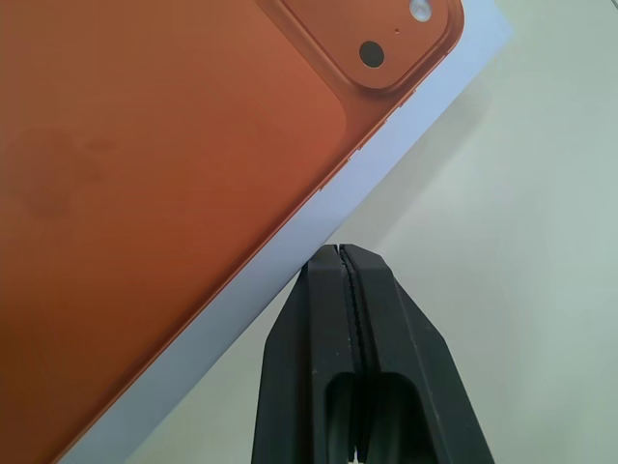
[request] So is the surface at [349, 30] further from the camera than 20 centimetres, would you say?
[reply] No
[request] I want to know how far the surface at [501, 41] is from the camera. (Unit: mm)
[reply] ~101 millimetres
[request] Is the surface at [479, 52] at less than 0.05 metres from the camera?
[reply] No
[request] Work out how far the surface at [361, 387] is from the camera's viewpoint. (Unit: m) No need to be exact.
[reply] ~0.06 metres
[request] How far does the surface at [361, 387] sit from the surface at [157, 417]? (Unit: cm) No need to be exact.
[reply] ~5 centimetres
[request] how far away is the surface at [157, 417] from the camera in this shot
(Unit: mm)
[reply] ~82 millimetres
